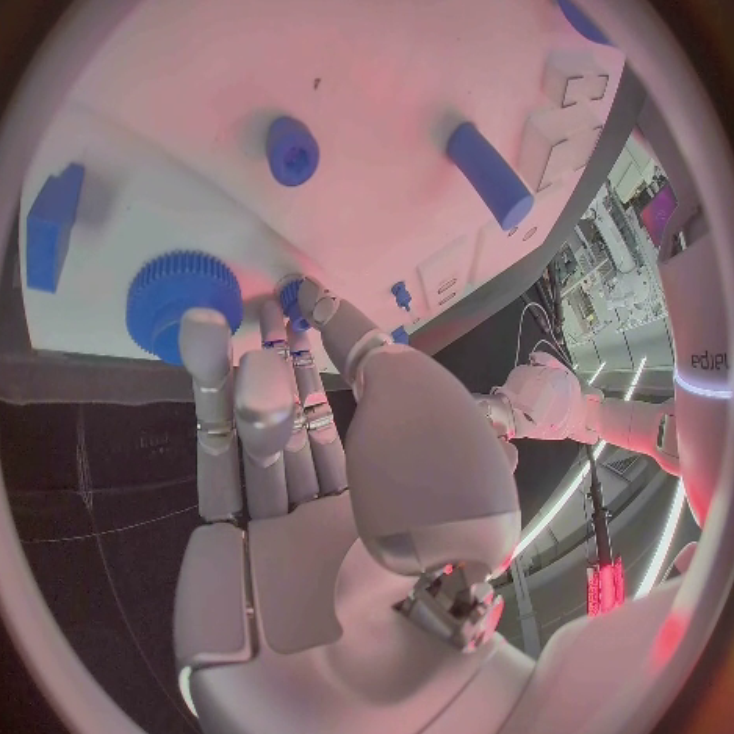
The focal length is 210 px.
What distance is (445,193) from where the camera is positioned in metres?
0.098

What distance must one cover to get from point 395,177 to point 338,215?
28mm

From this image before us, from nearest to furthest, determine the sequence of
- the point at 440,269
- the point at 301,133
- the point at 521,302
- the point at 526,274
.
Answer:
the point at 301,133, the point at 440,269, the point at 526,274, the point at 521,302

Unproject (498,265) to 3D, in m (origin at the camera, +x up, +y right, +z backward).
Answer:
(0.112, 0.183, -0.249)

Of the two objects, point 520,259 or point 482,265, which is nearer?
point 482,265

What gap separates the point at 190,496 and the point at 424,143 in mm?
752

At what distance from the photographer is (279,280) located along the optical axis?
0.372 ft

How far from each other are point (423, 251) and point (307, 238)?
102 millimetres

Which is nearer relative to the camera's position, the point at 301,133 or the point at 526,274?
the point at 301,133

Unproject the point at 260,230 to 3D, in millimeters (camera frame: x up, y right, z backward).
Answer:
(49, -47, -80)

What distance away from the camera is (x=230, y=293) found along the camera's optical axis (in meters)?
0.086

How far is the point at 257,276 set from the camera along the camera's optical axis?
0.101 m

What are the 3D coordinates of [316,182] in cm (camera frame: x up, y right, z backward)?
(5.5, -1.8, -6.6)

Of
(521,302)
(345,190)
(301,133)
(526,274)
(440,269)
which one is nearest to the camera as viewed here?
(301,133)

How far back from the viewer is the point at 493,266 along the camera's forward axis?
247 mm

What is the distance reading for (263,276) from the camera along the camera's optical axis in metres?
0.104

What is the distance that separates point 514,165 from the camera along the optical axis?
0.095 metres

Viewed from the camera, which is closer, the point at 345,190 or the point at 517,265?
the point at 345,190

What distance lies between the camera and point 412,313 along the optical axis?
10.58 inches

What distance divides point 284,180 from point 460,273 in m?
0.215

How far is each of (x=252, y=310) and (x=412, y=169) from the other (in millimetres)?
111

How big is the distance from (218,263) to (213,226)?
0.66 inches

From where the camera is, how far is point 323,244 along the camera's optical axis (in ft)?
0.316
